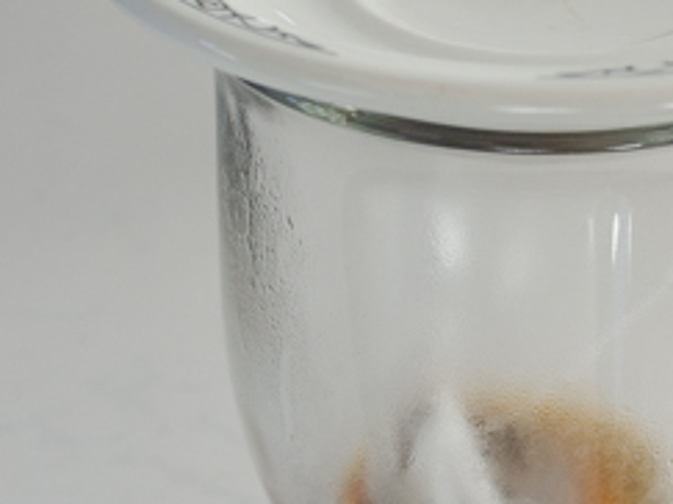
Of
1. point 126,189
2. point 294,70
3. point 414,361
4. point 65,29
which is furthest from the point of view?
point 65,29

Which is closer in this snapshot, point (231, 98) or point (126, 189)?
point (231, 98)

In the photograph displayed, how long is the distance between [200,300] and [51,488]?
4.5 inches

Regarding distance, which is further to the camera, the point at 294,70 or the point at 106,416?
the point at 106,416

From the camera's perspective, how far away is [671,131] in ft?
1.12

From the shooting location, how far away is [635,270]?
0.36 metres

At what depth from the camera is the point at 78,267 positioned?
67 centimetres

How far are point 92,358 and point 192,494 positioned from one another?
85mm

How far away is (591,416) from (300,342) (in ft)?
0.22

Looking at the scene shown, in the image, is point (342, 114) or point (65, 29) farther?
point (65, 29)

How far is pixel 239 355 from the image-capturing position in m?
0.41

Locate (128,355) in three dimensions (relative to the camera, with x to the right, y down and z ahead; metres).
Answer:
(-0.07, 0.04, 0.62)

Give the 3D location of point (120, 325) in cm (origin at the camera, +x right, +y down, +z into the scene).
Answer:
(-8, 3, 64)

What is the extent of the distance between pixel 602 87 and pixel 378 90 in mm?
40

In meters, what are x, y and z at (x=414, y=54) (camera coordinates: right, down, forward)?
(0.02, -0.04, 0.35)

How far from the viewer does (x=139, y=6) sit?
338mm

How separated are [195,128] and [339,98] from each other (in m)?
0.45

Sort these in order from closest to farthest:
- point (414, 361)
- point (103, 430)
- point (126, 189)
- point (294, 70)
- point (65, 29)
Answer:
point (294, 70)
point (414, 361)
point (103, 430)
point (126, 189)
point (65, 29)

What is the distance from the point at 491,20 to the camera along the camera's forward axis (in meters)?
0.37

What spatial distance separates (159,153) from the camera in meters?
0.75

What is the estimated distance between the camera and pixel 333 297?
374 millimetres

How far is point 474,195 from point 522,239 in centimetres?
1

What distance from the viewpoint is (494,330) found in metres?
0.36
